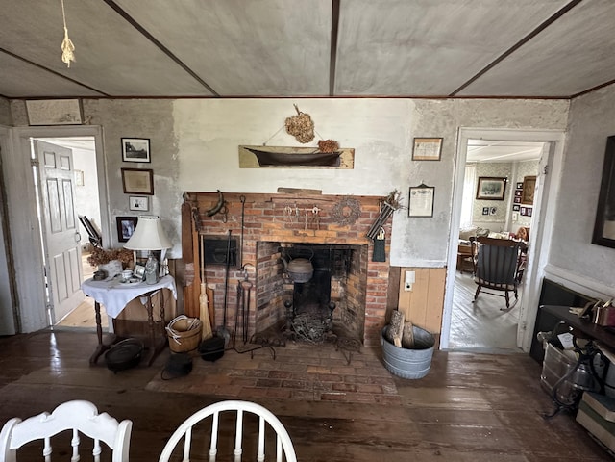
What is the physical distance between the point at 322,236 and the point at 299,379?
48.6 inches

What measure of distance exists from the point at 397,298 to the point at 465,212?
4.75 m

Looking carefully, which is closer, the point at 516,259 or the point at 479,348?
the point at 479,348

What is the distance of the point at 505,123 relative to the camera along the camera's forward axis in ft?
8.04

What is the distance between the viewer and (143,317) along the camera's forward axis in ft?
9.38

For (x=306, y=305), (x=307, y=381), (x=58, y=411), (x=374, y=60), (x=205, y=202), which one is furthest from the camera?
(x=306, y=305)

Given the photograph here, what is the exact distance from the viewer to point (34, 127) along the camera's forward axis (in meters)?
2.66

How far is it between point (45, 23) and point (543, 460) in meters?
3.63

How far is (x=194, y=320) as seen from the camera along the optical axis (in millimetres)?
2705

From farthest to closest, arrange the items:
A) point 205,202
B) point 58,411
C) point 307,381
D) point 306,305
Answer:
point 306,305
point 205,202
point 307,381
point 58,411

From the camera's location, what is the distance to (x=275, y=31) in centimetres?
148

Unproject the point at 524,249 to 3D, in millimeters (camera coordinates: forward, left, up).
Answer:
(3793, -2938, -254)

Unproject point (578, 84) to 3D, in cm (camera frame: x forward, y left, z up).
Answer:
(208, -202, 109)

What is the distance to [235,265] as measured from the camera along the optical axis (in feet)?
9.09

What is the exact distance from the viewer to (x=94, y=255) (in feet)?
8.46

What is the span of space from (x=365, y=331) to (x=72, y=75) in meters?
3.21

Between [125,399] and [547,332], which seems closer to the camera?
[125,399]

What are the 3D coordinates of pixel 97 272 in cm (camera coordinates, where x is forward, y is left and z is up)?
(246, 184, -37)

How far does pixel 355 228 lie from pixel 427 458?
1.70 meters

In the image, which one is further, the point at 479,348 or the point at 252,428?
the point at 479,348

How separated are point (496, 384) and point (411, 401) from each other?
2.61ft

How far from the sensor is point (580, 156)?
2.29 metres

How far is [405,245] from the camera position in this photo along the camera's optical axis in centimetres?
262
